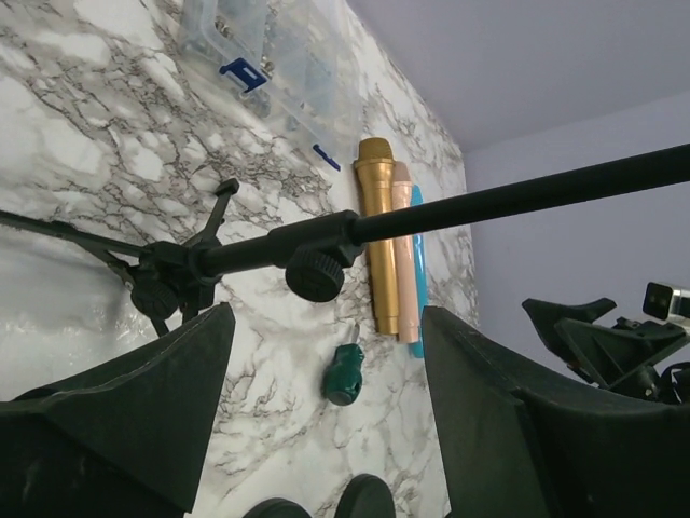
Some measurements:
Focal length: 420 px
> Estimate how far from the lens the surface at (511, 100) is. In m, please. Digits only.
0.846
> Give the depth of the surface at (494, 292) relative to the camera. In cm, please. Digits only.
96.4
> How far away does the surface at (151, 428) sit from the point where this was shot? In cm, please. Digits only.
8.8
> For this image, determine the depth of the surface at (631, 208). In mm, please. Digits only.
858
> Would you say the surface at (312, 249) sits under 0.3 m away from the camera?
yes
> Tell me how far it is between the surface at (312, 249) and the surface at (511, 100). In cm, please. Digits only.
83.7
